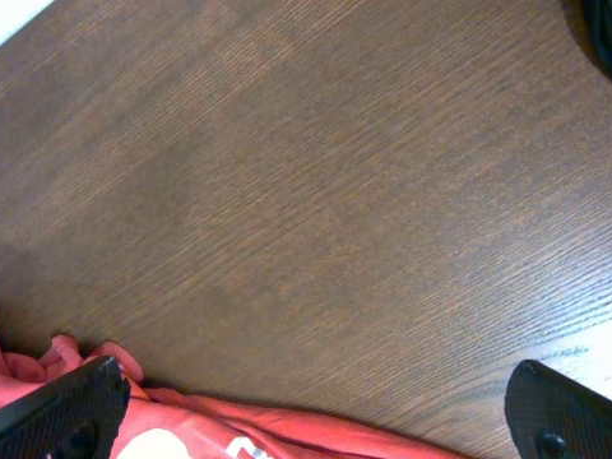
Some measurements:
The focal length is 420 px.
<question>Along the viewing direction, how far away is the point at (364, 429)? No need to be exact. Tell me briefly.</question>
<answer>I'd estimate 0.29 m.</answer>
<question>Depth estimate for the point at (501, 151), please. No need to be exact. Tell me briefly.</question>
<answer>Its depth is about 0.27 m.</answer>
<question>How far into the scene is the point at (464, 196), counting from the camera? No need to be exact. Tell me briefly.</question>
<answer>Its depth is about 0.27 m.</answer>
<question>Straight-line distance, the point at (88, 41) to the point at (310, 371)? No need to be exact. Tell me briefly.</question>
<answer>About 0.30 m apart.</answer>
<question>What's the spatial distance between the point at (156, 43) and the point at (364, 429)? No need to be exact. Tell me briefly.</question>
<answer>Around 0.32 m.</answer>
